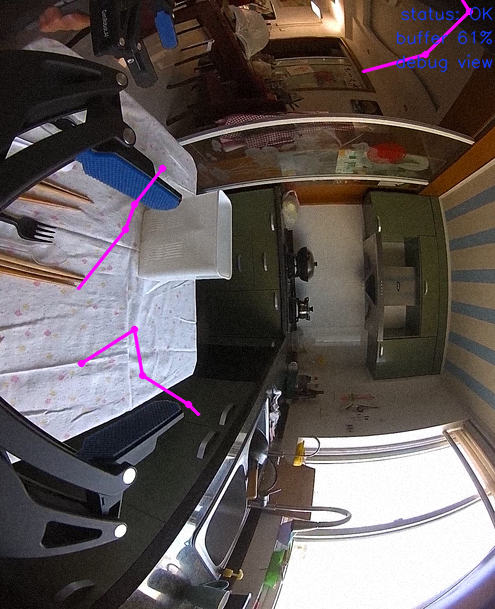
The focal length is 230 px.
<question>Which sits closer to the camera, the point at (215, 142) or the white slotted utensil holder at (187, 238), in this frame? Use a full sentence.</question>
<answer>Between the white slotted utensil holder at (187, 238) and the point at (215, 142), the nearer to the camera turns out to be the white slotted utensil holder at (187, 238).</answer>
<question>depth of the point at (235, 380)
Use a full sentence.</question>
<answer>The point at (235, 380) lies at roughly 1.10 meters from the camera.</answer>
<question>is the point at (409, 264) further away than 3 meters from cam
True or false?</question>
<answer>False.</answer>
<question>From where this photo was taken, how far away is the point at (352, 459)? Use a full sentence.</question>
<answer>The point at (352, 459) sits 1.20 meters from the camera.</answer>
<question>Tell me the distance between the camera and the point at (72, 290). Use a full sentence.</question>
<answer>Relative to the camera, the point at (72, 290) sits at a depth of 0.25 meters.</answer>
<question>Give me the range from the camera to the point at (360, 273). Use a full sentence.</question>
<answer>By my estimate, the point at (360, 273) is 2.19 meters from the camera.</answer>
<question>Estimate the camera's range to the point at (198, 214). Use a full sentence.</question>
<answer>The picture puts the point at (198, 214) at a depth of 0.35 meters.</answer>
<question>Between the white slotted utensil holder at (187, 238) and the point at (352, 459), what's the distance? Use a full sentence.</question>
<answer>The vector from the white slotted utensil holder at (187, 238) to the point at (352, 459) has a length of 1.65 meters.</answer>
